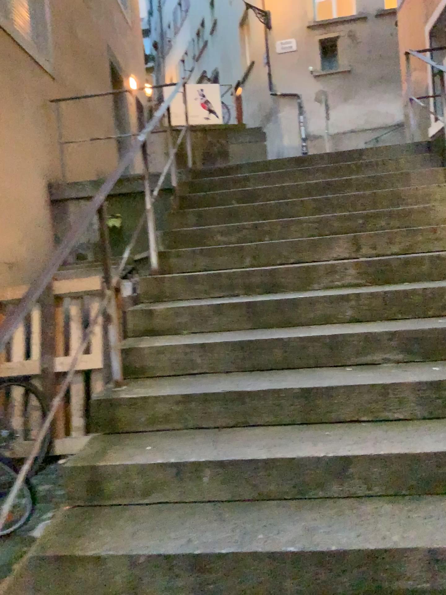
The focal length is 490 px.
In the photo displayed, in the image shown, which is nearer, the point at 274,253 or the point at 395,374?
the point at 395,374

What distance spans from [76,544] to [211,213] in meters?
2.75

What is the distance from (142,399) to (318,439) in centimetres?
78

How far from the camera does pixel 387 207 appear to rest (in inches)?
147

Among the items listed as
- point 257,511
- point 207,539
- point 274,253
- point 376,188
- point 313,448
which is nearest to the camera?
point 207,539

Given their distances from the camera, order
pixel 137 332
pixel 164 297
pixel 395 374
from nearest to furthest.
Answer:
pixel 395 374
pixel 137 332
pixel 164 297

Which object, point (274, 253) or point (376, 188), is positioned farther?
point (376, 188)

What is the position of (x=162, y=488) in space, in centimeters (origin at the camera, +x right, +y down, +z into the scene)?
(-22, 74, 185)

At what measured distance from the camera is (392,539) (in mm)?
1516

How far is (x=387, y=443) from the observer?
5.98 feet

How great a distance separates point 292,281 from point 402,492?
147 cm

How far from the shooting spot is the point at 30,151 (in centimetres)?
481

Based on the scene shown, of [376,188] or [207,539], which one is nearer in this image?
[207,539]

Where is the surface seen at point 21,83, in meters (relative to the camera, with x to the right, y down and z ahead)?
(-1.89, -1.95, 4.64)

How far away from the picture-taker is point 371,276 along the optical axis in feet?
9.48

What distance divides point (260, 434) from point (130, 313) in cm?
118

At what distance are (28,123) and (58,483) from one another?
11.4ft

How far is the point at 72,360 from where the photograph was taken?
129 inches

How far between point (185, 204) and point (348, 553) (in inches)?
125

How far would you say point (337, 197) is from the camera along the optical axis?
3969mm

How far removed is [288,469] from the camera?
1.81 metres

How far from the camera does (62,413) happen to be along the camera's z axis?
135 inches

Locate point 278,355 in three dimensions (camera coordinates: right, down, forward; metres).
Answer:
(0.28, 0.32, 2.44)
